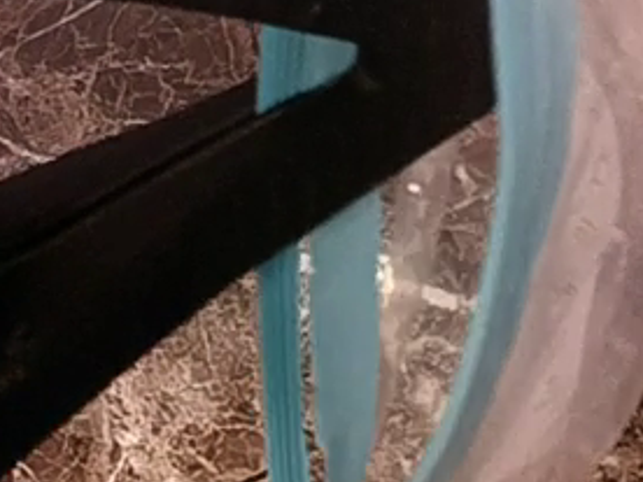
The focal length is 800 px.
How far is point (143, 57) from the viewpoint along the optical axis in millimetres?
310

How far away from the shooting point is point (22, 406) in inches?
2.55

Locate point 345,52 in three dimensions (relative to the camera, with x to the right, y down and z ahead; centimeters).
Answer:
(0.2, -1.7, 7.2)

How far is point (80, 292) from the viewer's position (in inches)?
2.63

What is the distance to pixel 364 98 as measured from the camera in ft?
0.23

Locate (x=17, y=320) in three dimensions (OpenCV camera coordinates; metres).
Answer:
(-0.027, 0.007, 0.067)

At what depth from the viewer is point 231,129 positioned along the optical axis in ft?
0.24

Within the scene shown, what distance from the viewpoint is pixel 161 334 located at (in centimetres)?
7.1

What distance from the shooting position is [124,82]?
1.011ft

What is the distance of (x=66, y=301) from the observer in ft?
0.22

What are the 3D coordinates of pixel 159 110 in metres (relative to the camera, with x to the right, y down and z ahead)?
(-0.061, -0.049, 0.296)

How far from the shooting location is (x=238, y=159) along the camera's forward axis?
0.231 feet

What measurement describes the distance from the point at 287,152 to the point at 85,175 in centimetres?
2.4

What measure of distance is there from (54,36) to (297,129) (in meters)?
0.30

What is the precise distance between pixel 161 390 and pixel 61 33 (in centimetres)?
17.3
